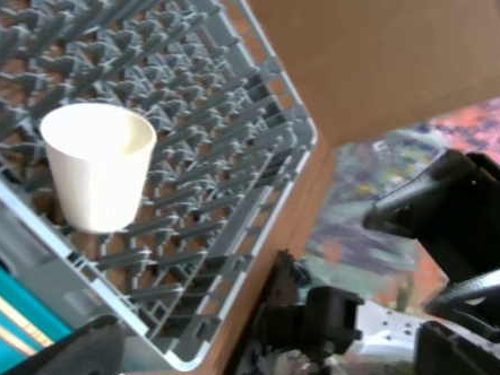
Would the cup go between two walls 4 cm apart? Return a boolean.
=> False
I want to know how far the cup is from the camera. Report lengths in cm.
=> 26 cm.
